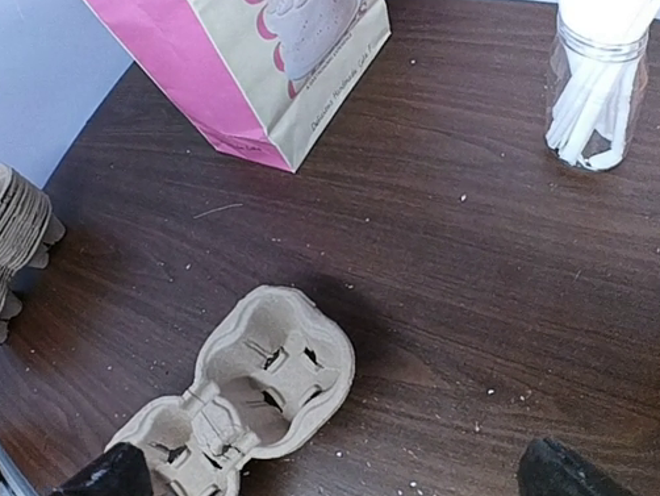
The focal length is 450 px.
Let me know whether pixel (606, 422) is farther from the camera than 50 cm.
nope

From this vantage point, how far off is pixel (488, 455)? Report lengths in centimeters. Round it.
25 cm

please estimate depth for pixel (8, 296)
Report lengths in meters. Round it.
0.45 m

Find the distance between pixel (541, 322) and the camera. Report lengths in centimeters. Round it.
28 cm

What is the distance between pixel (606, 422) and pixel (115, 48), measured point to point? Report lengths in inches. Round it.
34 in

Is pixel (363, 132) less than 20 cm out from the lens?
nope

